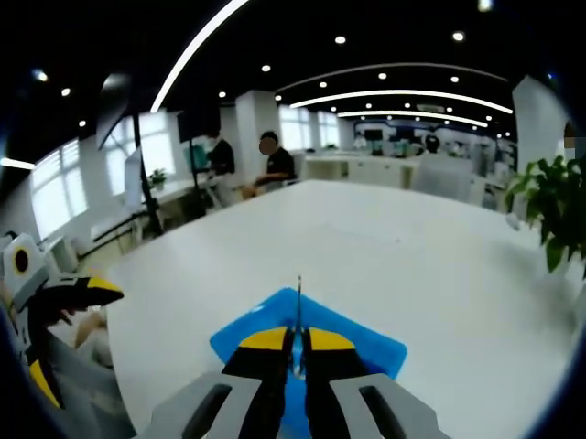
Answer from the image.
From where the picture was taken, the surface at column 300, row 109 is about 179 inches away.
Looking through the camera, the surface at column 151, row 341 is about 8 inches away.
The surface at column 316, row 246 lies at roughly 17 inches from the camera.
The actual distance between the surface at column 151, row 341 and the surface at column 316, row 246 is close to 15 inches.
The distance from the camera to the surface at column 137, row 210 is 21 inches.
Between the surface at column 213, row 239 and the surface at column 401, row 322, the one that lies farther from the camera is the surface at column 213, row 239.
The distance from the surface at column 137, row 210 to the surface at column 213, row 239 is 14 inches.
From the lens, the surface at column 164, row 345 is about 8 inches away.
